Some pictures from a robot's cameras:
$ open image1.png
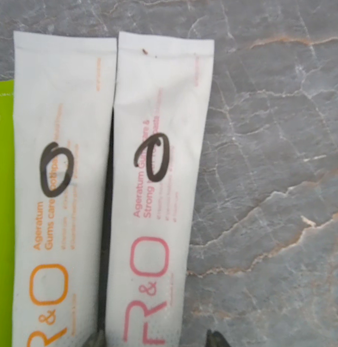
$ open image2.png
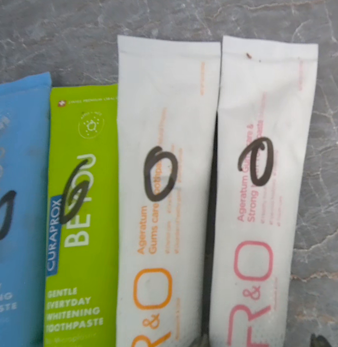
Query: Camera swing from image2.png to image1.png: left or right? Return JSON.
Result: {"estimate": "right"}
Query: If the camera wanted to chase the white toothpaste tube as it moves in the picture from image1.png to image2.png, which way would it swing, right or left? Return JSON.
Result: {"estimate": "right"}
